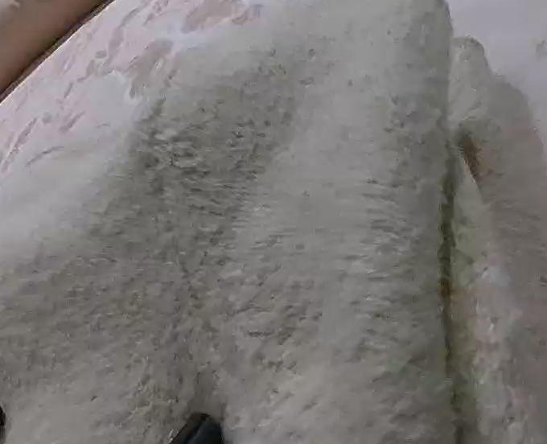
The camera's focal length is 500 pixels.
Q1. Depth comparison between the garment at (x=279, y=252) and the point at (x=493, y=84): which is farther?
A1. the point at (x=493, y=84)

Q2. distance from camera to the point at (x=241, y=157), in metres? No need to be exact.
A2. 0.13 metres

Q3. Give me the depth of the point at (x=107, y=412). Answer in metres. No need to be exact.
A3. 0.12 metres

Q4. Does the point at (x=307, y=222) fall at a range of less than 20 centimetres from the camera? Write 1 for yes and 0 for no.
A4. 1

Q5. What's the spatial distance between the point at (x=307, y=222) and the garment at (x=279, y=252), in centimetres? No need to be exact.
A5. 1 centimetre

